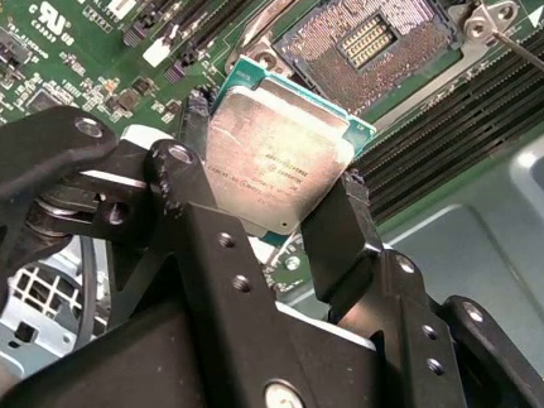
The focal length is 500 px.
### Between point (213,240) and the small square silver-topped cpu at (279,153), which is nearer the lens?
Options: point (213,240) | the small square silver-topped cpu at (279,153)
point (213,240)

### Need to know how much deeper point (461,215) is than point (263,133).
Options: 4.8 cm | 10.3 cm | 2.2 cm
10.3 cm

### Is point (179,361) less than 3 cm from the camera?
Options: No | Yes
No

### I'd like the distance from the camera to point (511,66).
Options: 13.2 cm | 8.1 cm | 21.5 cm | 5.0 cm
21.5 cm

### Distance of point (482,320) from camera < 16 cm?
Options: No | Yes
Yes

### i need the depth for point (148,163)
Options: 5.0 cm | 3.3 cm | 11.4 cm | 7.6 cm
11.4 cm

